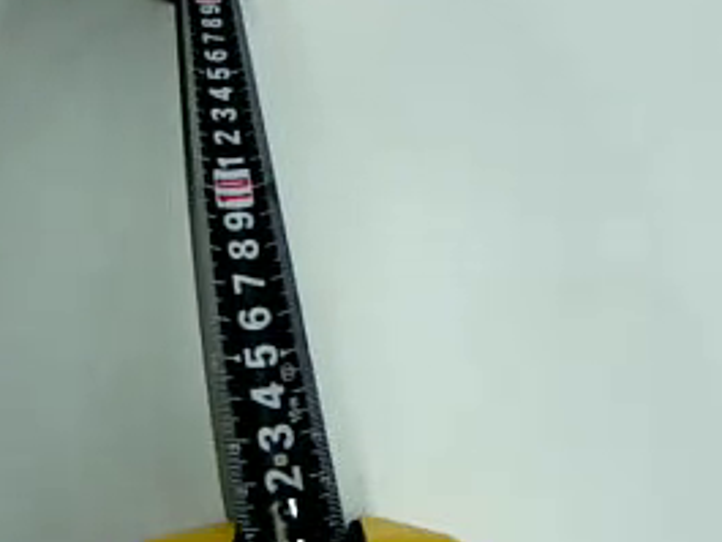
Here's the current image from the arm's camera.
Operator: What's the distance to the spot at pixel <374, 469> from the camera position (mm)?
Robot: 137 millimeters
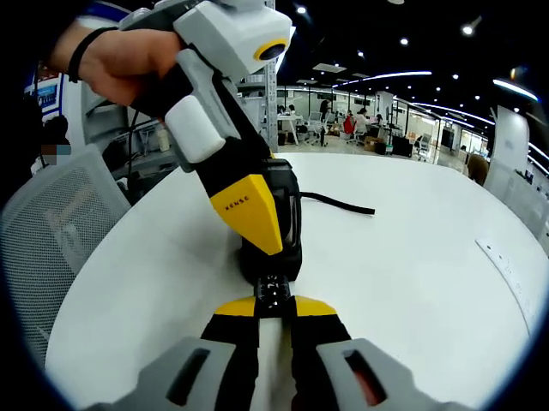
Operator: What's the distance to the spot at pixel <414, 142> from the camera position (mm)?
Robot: 3711 millimeters
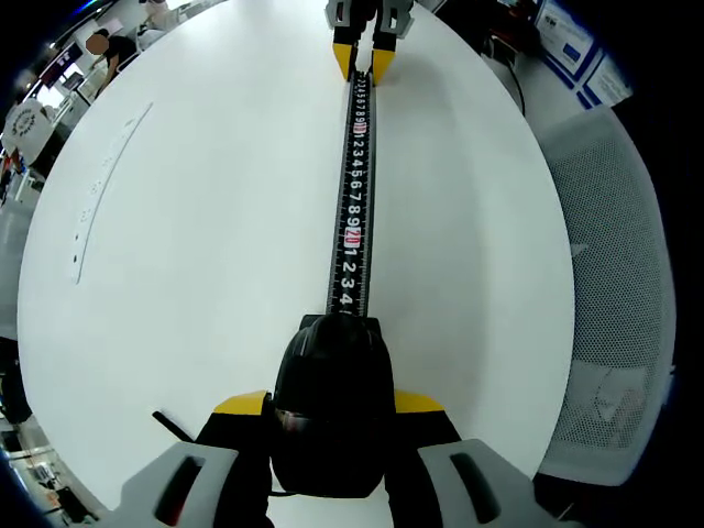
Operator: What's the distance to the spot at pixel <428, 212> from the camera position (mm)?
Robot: 162 millimeters
